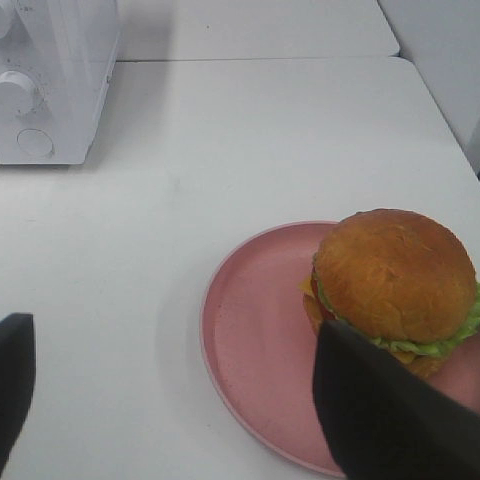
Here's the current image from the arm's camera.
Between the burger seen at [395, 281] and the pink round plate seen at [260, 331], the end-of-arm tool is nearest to the burger.
